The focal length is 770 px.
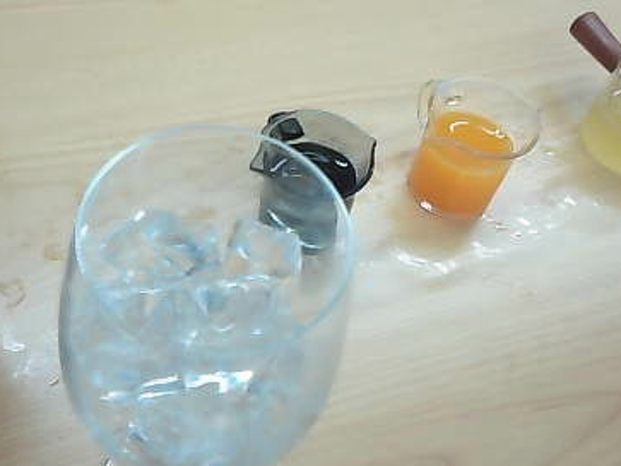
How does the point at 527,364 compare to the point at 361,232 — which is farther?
the point at 361,232

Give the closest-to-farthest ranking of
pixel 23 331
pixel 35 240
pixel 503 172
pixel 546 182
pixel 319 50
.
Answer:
1. pixel 23 331
2. pixel 35 240
3. pixel 503 172
4. pixel 546 182
5. pixel 319 50

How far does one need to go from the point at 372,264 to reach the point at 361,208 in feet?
0.12

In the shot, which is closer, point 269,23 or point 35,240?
point 35,240

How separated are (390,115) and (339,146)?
0.333 ft

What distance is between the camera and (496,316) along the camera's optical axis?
41.7 cm

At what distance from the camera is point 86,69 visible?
1.550ft

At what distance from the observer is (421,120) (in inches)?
19.31

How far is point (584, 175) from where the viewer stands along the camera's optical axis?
1.600ft

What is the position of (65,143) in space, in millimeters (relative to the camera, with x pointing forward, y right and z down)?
(437, -140, -51)

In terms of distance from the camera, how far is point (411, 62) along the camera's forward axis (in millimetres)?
522

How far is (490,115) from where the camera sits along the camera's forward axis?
1.618 feet

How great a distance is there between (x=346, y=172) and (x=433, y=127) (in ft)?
0.23

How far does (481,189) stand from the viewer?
432mm

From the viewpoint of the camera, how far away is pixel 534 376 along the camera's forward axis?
0.40 m

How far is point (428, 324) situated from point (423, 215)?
72 mm

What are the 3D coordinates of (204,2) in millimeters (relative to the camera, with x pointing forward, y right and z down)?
(525, -73, -158)

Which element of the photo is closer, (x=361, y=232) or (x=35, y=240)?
(x=35, y=240)

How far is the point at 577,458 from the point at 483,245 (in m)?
0.12

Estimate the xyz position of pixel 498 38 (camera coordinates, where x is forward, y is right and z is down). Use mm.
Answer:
(551, 133, -137)

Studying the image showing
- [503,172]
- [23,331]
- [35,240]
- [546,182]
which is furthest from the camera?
[546,182]

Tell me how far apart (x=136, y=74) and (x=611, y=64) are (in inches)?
11.71

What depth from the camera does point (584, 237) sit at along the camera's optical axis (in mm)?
458
